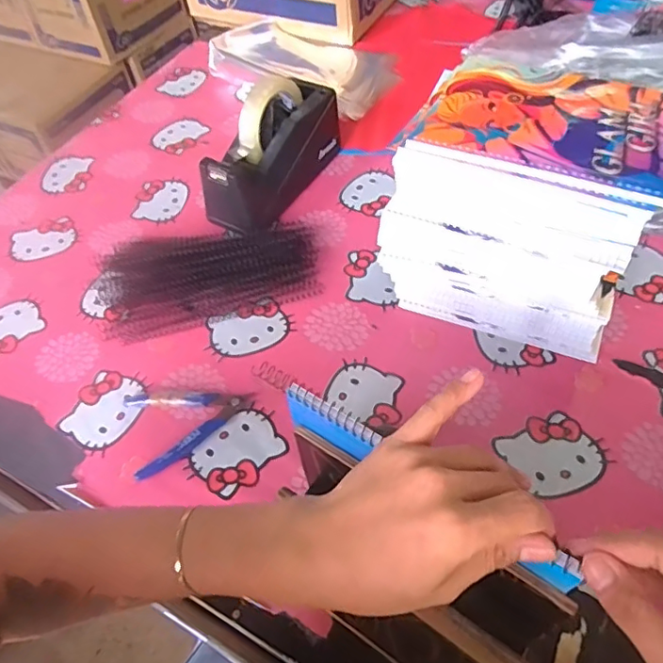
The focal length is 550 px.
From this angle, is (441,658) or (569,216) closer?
(441,658)

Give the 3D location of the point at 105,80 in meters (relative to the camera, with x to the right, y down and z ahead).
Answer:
(-0.819, -0.908, 1.976)

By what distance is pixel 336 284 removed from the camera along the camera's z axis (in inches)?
24.04

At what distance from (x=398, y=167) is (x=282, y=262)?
0.197 metres

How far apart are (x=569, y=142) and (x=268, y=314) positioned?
330 mm

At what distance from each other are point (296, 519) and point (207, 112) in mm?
754

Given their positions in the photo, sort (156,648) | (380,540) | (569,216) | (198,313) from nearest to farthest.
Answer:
1. (380,540)
2. (569,216)
3. (198,313)
4. (156,648)

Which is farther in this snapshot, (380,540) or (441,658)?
(441,658)

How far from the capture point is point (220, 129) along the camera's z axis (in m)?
0.846

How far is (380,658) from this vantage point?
0.393 meters

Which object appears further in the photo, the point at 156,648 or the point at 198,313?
the point at 156,648

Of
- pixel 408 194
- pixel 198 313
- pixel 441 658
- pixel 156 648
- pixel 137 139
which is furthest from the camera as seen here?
pixel 156 648

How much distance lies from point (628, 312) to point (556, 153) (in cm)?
22.0

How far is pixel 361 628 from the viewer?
405 millimetres

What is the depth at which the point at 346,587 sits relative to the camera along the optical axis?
26.9 centimetres

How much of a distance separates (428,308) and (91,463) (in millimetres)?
361

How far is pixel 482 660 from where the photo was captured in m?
0.333

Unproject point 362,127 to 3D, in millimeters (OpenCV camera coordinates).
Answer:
(45, -297, 796)

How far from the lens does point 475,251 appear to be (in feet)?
1.617

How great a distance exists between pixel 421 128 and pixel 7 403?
18.78 inches

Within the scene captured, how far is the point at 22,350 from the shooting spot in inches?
23.48

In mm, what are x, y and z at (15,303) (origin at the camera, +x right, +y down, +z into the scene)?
(-368, -32, 637)

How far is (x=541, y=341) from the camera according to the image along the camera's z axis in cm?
53.8
